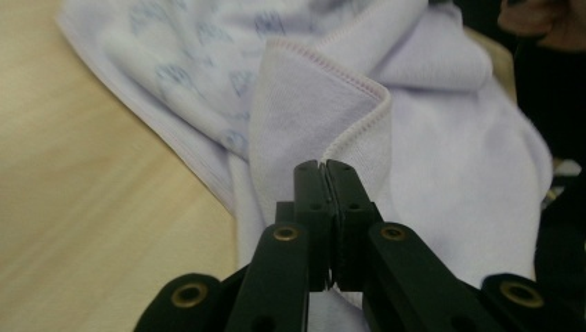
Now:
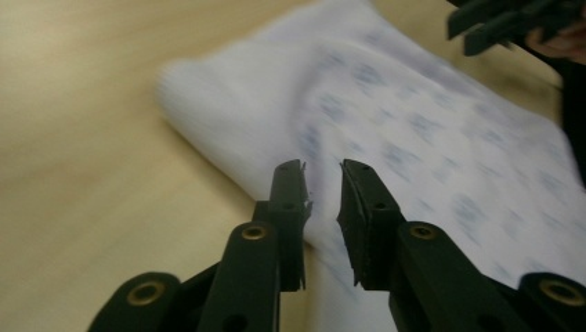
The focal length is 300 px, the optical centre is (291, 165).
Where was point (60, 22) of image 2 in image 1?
out of view
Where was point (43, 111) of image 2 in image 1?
out of view
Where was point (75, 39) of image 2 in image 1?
out of view
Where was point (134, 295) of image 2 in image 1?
on the gripper
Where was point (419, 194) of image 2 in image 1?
hidden
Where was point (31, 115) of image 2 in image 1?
out of view
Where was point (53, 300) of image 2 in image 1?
out of view
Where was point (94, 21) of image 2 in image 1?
out of view
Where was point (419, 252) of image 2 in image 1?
on the gripper
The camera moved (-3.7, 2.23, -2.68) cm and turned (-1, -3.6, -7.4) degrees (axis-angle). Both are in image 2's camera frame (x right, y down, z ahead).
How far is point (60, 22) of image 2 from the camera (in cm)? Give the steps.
Same point in image 1: out of view, so can't triangulate
Estimated depth ~ 18.4 cm
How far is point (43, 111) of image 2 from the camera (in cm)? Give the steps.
Same point in image 1: out of view, so can't triangulate
Estimated depth ~ 14.8 cm
